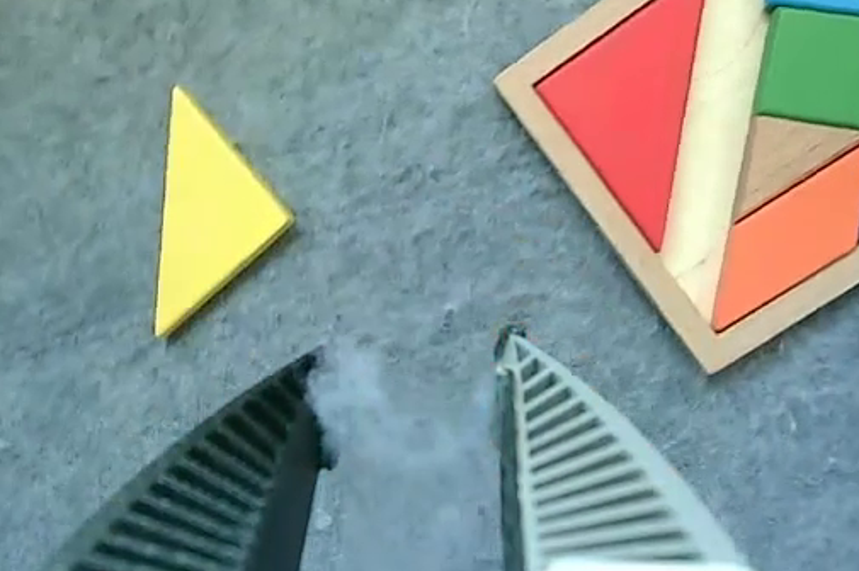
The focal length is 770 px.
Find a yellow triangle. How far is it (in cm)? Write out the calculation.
Position in the image: (213, 209)
Edge pixels: (164, 212), (293, 221)
Size in the image = √((293 − 164)² + (221 − 212)²) = 129 px
True size ≈ 4.9 cm
Depth = focal length × true size ÷ size in the image = 770 × 4.9 ÷ 129 = 29.2 cm
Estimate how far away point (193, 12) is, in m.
0.290
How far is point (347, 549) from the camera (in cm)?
27.1
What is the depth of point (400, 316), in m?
0.269
